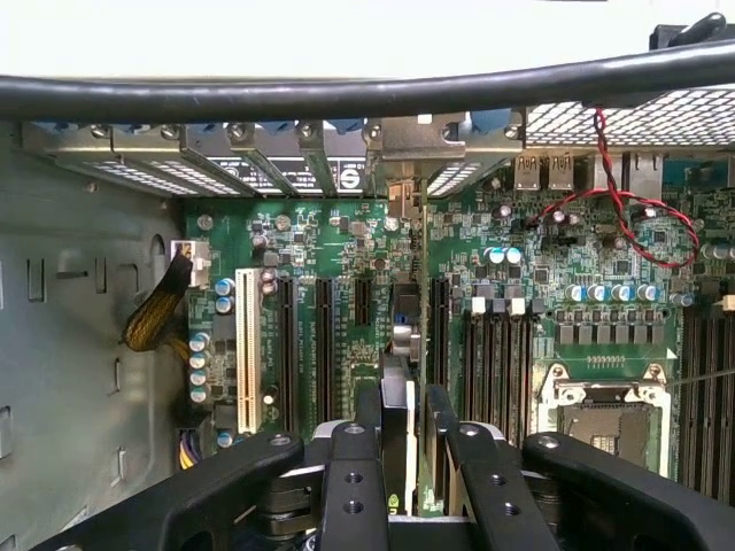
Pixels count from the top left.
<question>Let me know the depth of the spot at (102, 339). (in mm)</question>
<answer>About 178 millimeters.</answer>
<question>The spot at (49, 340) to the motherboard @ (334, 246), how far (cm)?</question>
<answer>About 13.6 centimeters.</answer>
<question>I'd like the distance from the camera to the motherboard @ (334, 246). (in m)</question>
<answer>About 0.245 meters.</answer>
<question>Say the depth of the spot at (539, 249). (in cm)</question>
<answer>About 24.7 centimeters.</answer>
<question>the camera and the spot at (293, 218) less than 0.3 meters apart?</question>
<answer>Yep.</answer>
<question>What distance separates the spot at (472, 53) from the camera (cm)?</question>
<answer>About 9.2 centimeters.</answer>
